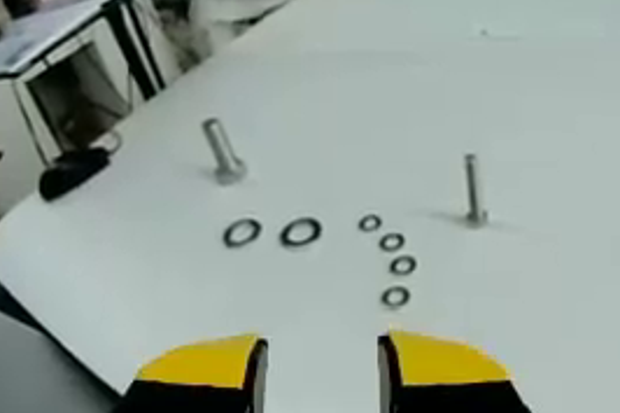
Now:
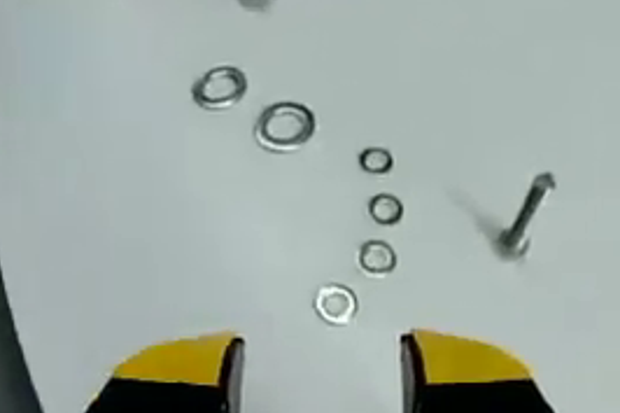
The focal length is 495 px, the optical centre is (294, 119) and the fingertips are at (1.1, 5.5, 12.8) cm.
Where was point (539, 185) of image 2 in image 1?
[469, 163]
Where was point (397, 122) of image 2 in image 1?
[371, 197]
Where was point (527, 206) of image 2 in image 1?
[471, 182]
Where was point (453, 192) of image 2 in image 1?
[427, 213]
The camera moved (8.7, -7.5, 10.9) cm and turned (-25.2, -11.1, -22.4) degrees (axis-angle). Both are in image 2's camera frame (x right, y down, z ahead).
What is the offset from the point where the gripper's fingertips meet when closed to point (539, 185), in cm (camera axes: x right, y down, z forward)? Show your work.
In image 1: (469, 163)
Lens distortion: large, but it has little effect on this depth
Without the rotation = (469, 163) rotated by (25.2, 11.1, 22.4) degrees = (603, 32)
Disparity in y = 32 − 185 = -153 px
Pixels from centre = 32 − 119 = -87 px
Depth = (focal length × move down − pixels from centre × move ahead) ÷ disparity = (495 × (-7.5) − (-87) × 10.9) ÷ (-153) = (-3712.5 − (-948.3)) ÷ (-153) = -2764.2 ÷ (-153) = 18.1 cm
Right of the camera ≈ 9.9 cm
Down from the camera ≈ 2.7 cm
Offset = (right, down, depth) − fingertips = (9.9, 2.7, 18.1) − (1.1, 5.5, 12.8) = (8.8, -2.8, 5.3) cm
Between the fingers? no
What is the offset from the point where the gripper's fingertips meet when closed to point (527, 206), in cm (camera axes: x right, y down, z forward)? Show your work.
In image 1: (471, 182)
Lens distortion: large, but it has little effect on this depth
Without the rotation = (471, 182) rotated by (25.2, 11.1, 22.4) degrees = (592, 52)
Disparity in y = 52 − 206 = -154 px
Pixels from centre = 52 − 119 = -67 px
Depth = (focal length × move down − pixels from centre × move ahead) ÷ disparity = (495 × (-7.5) − (-67) × 10.9) ÷ (-154) = (-3712.5 − (-730.3)) ÷ (-154) = -2982.2 ÷ (-154) = 19.4 cm
Right of the camera ≈ 10.0 cm
Down from the camera ≈ 3.8 cm
Offset = (right, down, depth) − fingertips = (10.0, 3.8, 19.4) − (1.1, 5.5, 12.8) = (8.9, -1.7, 6.6) cm
Between the fingers? no
